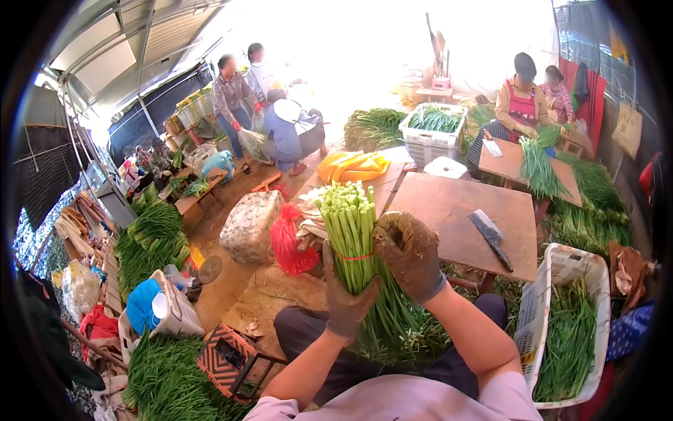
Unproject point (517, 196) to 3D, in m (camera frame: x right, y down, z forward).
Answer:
(0.757, -0.056, 0.681)

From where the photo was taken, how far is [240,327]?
1.021 m

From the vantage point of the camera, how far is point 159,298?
2.616ft

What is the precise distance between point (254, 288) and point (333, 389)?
766 mm

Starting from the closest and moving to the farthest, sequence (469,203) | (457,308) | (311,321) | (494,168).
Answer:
(457,308)
(311,321)
(469,203)
(494,168)

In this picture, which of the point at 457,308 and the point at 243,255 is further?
the point at 243,255

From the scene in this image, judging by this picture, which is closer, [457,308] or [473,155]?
[457,308]

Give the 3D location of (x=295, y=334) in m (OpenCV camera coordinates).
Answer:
(-0.123, 0.352, 0.526)

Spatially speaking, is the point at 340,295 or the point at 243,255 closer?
the point at 340,295

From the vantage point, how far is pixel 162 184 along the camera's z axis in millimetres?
2334

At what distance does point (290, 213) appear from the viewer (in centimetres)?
91.7

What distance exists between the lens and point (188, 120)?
2408 mm

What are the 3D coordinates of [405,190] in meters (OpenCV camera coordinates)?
(0.289, -0.081, 0.899)

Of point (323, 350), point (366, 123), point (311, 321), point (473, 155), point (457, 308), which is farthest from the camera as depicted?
point (366, 123)

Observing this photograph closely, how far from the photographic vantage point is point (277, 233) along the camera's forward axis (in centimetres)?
91.1

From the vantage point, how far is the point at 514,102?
3.415 ft

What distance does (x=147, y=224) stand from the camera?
1325 mm

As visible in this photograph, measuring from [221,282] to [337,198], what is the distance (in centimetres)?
140.9

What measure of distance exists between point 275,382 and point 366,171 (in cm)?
91.7

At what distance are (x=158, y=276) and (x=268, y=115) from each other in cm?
160.4

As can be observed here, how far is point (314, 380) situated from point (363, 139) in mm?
1698

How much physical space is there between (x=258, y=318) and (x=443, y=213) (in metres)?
1.085

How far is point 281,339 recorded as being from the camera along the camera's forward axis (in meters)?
0.542
